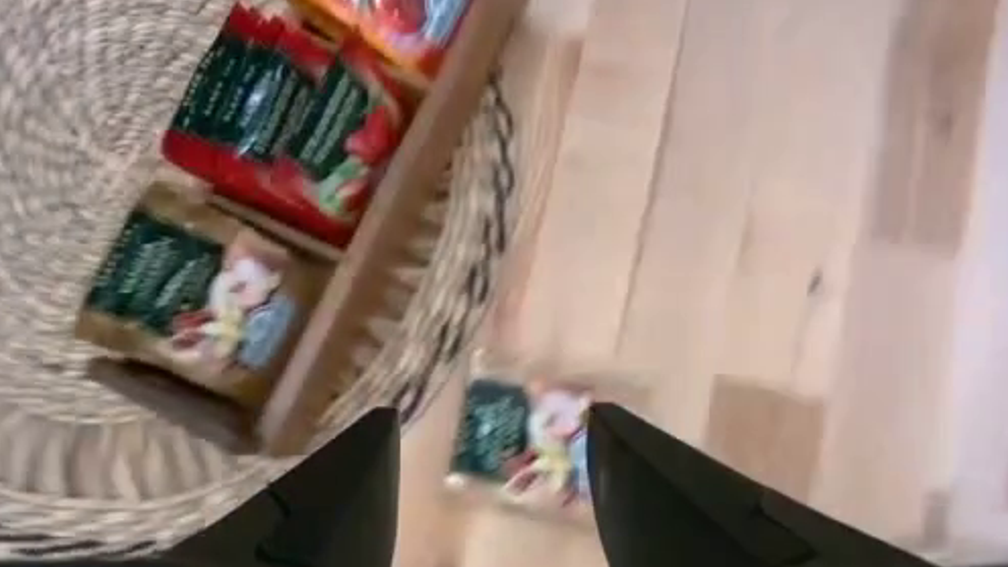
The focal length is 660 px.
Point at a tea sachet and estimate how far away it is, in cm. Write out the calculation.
Pixel: (517, 439)
Opposite edges: (530, 509), (560, 366)
Apparent size = √((560 - 530)² + (509 - 366)²) = 146 px
Real size ≈ 6.2 cm
Distance from the camera = focal length · real size / apparent size = 660 · 6.2 / 146 = 28.0 cm
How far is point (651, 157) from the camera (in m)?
0.30
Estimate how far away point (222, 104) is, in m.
0.24
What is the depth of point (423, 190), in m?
0.29
